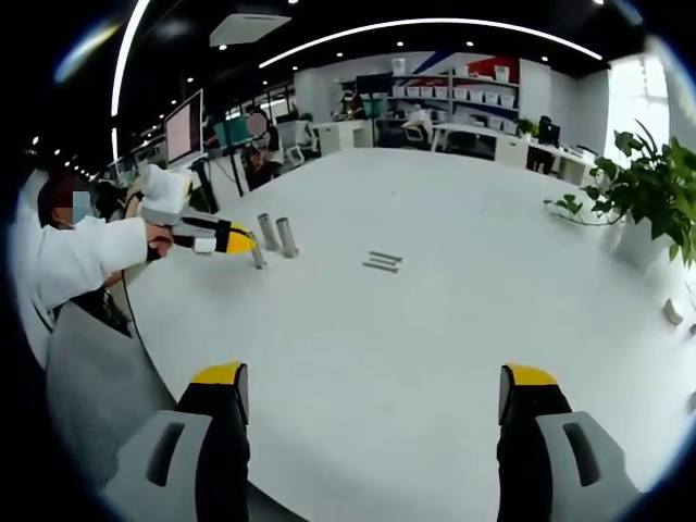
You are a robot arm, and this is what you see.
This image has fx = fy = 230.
quick q: the point at (272,328) under 50 cm from the cam? Reply YES or NO. YES
I want to know how far the point at (381,122) is from the camera. (in cm) Number only. 406
Estimate depth: the point at (446,433). (in cm) Number only. 15
Tell me the distance from the viewpoint to the point at (382,74). (in cm) Number only. 285
Depth of the point at (378,132) from the viewer in cm? Number only. 397
checking depth order, the point at (434,238) or the point at (488,411) nearer the camera? point at (488,411)
